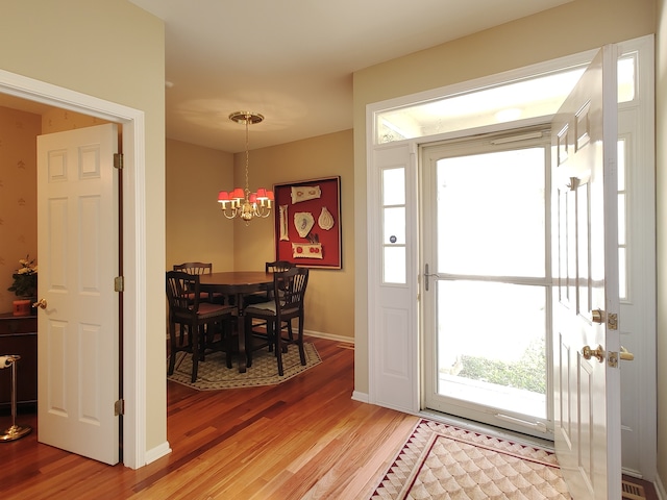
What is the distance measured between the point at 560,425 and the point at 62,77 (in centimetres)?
322

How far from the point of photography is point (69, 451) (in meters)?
2.26

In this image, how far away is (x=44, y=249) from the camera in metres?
2.34

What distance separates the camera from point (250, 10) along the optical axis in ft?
7.32

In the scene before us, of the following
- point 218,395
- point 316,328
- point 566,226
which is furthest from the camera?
point 316,328

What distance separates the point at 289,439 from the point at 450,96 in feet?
8.76

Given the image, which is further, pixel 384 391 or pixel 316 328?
pixel 316 328

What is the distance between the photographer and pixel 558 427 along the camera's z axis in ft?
6.74

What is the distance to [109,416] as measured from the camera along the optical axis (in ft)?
6.98

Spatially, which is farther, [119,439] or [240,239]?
[240,239]

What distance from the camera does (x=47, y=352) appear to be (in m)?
2.33

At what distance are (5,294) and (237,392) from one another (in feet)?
7.08

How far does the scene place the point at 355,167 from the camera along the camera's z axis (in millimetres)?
3066

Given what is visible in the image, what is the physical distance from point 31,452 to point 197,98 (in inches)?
125

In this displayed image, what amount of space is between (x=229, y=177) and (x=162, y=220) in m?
3.75

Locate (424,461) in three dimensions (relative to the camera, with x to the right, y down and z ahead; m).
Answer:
(0.55, 1.29, 2.17)

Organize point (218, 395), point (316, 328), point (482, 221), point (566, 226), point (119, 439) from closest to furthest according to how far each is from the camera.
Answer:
point (566, 226), point (119, 439), point (482, 221), point (218, 395), point (316, 328)

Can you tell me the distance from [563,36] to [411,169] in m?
1.21

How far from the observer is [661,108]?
186 cm

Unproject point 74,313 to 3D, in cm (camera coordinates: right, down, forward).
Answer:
(-161, 39, 222)

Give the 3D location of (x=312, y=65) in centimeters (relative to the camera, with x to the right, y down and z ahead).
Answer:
(-17, -151, 292)

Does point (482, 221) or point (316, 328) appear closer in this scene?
point (482, 221)

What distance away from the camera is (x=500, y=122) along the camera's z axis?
2.45 metres
